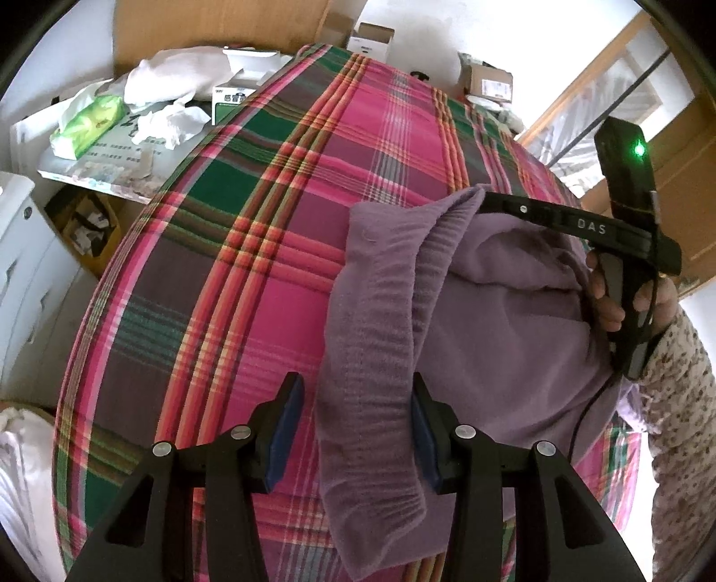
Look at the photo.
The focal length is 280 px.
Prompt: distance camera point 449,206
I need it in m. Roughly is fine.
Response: Measured from the camera, point 449,206 is 0.15 metres away.

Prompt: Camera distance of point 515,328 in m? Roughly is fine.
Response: From where the picture was taken, point 515,328 is about 0.17 metres away.

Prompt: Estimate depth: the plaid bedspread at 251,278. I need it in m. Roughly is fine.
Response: From the viewpoint of this photo, the plaid bedspread at 251,278 is 0.14 metres away.

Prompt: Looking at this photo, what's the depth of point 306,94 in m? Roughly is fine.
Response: Relative to the camera, point 306,94 sits at a depth of 0.21 metres.

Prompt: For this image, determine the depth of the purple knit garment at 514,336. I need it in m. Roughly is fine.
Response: The purple knit garment at 514,336 has a depth from the camera of 0.17 metres.

